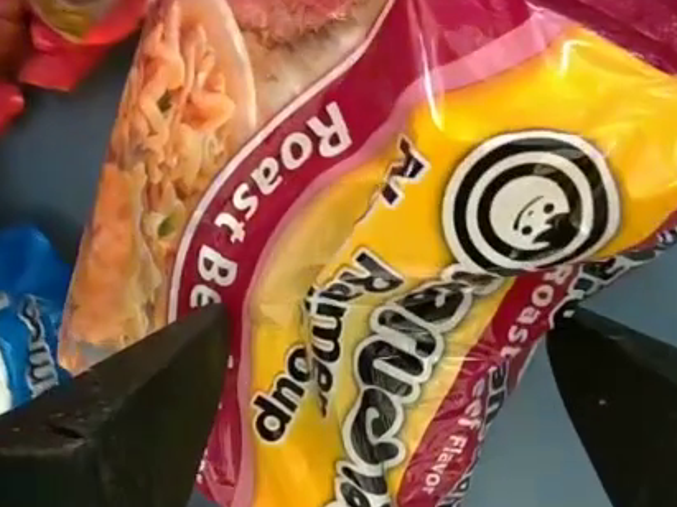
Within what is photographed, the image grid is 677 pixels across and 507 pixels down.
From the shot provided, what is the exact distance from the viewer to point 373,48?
0.259 ft

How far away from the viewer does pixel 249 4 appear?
0.091 meters

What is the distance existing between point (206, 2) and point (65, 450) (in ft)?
0.252

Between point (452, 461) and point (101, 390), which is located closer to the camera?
point (101, 390)

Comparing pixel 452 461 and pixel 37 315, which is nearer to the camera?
pixel 452 461

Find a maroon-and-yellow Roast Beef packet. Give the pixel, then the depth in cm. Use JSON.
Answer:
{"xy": [452, 260], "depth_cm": 7.8}

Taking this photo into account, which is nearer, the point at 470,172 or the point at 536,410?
the point at 470,172

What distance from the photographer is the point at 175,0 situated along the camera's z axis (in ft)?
0.325

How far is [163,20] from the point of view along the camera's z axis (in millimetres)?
101

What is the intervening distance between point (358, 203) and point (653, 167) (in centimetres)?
4.1

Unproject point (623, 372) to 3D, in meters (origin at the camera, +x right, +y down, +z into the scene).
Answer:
(0.044, 0.018, 0.081)

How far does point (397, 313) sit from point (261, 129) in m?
0.039

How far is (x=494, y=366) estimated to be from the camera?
86 mm

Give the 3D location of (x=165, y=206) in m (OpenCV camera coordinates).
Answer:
(-0.033, -0.009, 0.103)

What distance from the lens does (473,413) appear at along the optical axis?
89 millimetres

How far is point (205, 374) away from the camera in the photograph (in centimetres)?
9.3

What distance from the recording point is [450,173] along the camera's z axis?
0.074 m

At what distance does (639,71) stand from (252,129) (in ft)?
0.194
